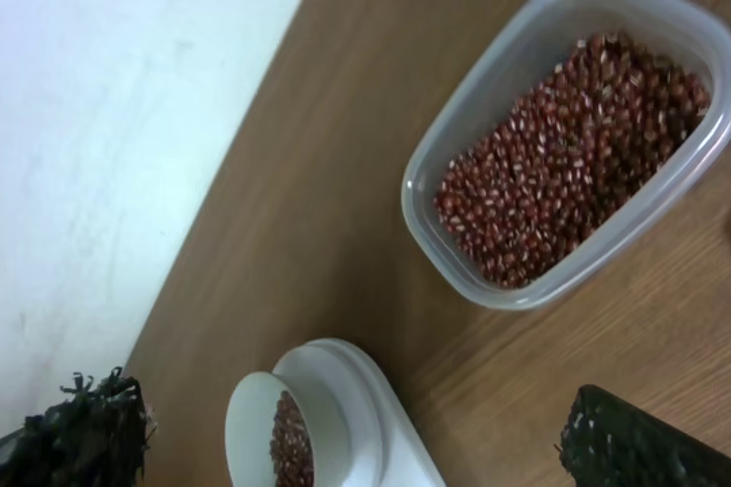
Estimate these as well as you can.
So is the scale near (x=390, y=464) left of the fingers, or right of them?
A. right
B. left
A
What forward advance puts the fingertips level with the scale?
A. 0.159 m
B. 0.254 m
A
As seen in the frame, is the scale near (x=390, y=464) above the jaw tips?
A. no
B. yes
A
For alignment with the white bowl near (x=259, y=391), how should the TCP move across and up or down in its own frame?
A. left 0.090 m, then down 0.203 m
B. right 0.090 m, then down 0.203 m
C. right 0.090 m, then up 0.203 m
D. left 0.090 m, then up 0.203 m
A
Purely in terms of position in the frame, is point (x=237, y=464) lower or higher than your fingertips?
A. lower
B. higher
A
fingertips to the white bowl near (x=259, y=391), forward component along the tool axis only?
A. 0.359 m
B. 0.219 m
B
